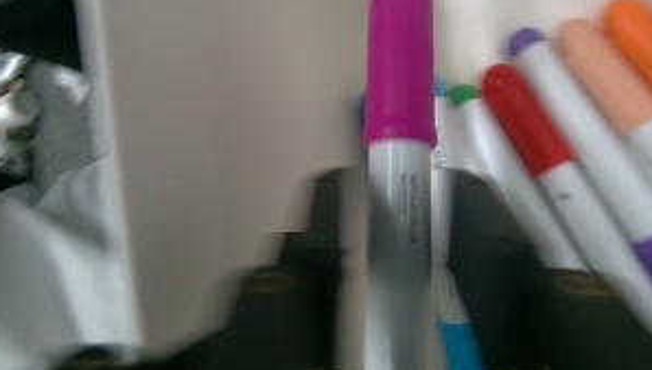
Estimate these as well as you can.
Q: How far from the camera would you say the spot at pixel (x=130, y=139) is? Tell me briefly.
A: Around 8.7 centimetres.
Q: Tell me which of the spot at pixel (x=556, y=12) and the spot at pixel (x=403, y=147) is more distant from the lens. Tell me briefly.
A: That would be the spot at pixel (x=556, y=12).
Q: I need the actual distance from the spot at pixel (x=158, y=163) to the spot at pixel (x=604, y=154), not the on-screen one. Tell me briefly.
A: My estimate is 14.8 centimetres.
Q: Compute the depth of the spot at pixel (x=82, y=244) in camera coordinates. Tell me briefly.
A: That's 35.3 centimetres.
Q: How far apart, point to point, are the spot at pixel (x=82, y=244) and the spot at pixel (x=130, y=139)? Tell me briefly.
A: Around 30.5 centimetres.
